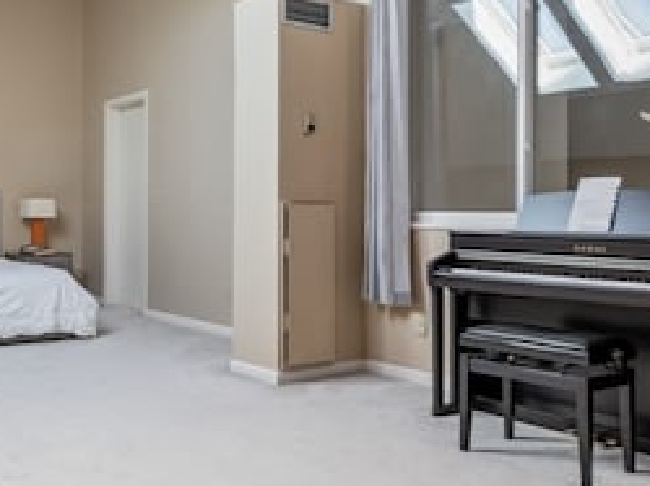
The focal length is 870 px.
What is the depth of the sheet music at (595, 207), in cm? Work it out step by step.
Opposite edges: (595, 176), (595, 233)
Actual span ~ 21.3 cm
Apparent span = 233 - 176 = 57 px
Distance from the camera = focal length * actual span / apparent span = 870 * 21.3 / 57 = 325.1 cm
